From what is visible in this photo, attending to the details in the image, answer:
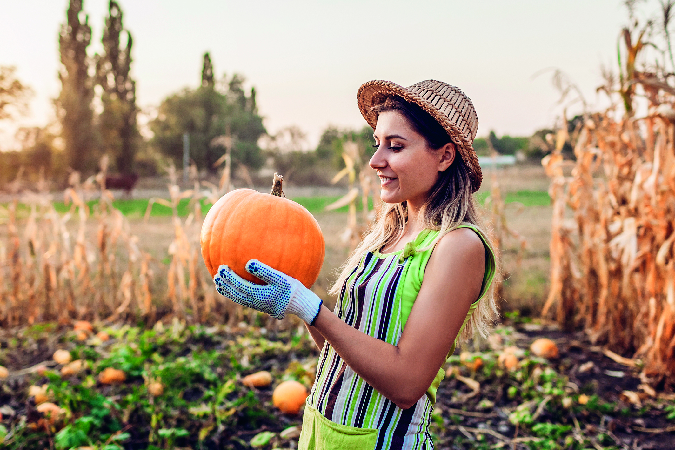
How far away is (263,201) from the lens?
1.46 metres

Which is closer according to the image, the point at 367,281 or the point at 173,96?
the point at 367,281

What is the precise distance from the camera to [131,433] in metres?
2.46

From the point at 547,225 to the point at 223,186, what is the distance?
39.0 ft

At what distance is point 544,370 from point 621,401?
49 centimetres

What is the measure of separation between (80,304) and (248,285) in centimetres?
435

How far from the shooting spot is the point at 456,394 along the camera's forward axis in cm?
307

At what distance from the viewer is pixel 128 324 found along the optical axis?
4.31 metres

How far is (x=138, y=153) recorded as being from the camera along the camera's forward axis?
36.2 meters

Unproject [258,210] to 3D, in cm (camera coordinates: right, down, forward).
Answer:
(-26, -5, 143)

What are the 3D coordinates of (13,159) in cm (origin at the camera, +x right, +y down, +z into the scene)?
(-2054, -413, 2728)

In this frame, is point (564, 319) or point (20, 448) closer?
point (20, 448)

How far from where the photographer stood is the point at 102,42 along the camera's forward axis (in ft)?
109

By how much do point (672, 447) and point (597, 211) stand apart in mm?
2108

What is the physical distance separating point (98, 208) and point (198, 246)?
44.5 inches

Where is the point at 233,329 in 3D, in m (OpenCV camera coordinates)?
(-1.00, 1.00, 4.12)

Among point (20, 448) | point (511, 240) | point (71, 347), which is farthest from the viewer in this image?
point (511, 240)

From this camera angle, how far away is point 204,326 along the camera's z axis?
426cm

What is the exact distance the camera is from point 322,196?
25.2m

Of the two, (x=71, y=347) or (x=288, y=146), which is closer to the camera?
(x=71, y=347)

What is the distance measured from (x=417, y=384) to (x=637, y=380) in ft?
10.2

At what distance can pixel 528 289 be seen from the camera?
5.29m

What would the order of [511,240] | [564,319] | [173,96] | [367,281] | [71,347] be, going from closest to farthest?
[367,281]
[71,347]
[564,319]
[511,240]
[173,96]
